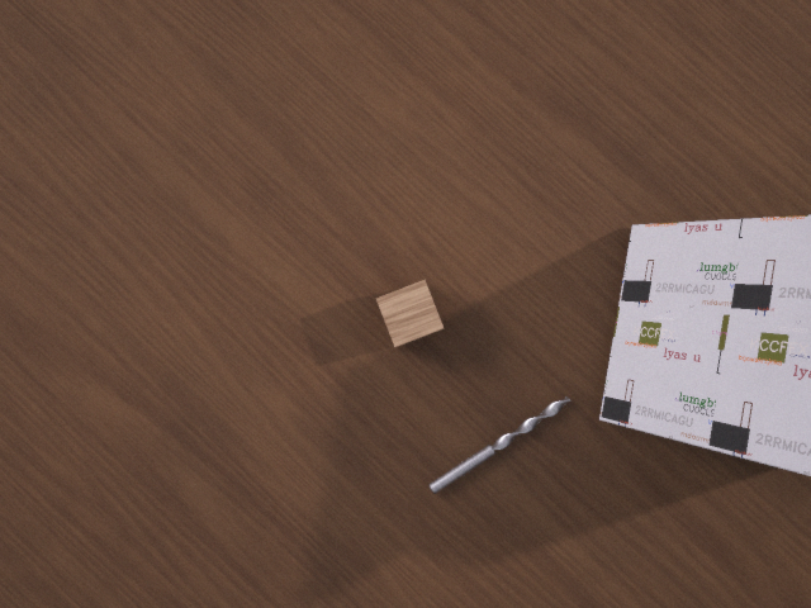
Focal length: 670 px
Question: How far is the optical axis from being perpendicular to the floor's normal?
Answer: 87 degrees

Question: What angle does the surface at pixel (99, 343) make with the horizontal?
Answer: 0 degrees

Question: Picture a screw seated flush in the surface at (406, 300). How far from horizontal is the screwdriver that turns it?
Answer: 90 degrees

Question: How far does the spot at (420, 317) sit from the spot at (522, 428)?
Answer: 0.074 m

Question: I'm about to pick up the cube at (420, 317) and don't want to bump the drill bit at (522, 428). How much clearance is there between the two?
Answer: 0.058 m

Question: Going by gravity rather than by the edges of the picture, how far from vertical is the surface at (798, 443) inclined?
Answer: 32 degrees

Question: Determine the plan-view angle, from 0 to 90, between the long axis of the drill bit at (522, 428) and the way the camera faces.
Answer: 57 degrees

